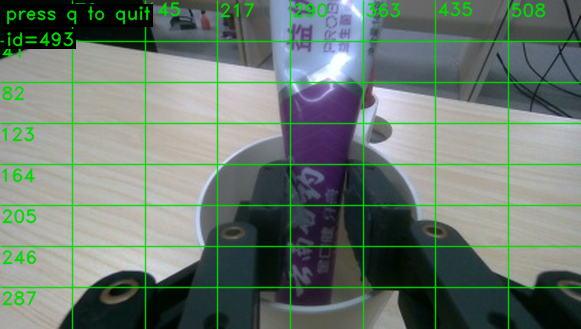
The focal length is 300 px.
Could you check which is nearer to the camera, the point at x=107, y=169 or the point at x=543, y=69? The point at x=107, y=169
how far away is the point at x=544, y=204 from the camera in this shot About 218 mm
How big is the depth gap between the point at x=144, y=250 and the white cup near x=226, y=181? About 94 mm
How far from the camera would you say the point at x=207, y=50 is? About 2000 mm
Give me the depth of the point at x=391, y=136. About 283 mm
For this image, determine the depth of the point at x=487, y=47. About 1245 mm
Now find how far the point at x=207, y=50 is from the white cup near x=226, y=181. About 2114 mm
